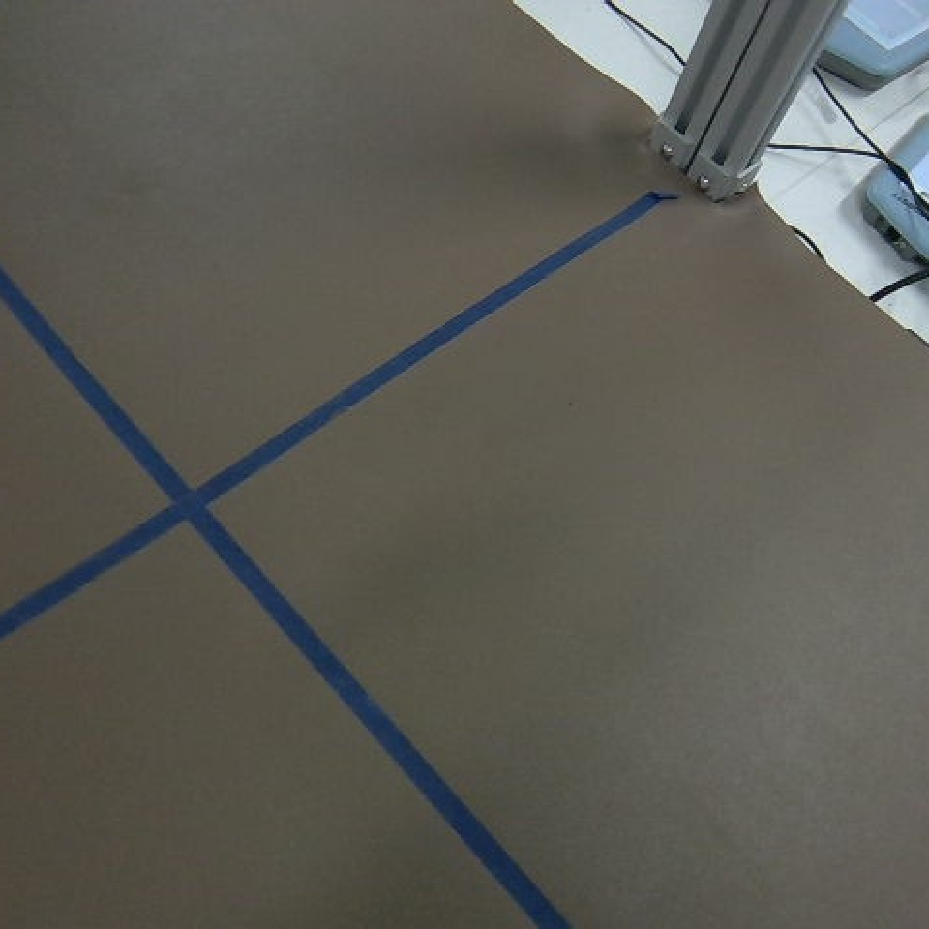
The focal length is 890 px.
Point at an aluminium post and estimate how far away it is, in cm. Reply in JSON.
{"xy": [740, 88], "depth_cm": 51.8}
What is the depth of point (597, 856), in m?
0.369
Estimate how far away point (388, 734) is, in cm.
37.7
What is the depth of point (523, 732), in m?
0.388
